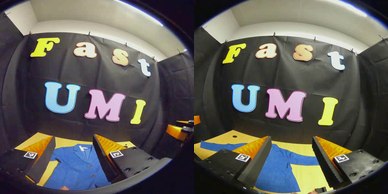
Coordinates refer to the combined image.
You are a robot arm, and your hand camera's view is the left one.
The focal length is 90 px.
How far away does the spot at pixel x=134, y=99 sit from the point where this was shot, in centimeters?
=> 85 centimeters
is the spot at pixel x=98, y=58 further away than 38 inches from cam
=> nope
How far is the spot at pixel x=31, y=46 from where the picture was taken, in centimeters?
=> 56 centimeters
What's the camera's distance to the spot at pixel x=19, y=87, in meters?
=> 0.57 meters
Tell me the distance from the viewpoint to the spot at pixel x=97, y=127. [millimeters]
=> 794 millimeters
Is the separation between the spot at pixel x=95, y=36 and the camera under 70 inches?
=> yep
